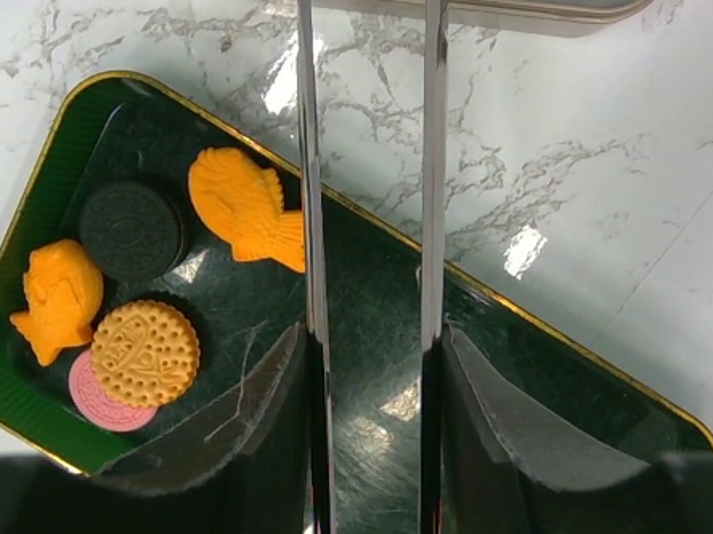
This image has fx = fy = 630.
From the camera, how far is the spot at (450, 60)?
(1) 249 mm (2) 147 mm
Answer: (1)
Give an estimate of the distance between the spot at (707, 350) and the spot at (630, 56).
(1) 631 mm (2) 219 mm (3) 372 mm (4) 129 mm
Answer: (4)
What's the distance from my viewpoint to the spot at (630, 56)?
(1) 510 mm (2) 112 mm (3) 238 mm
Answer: (3)
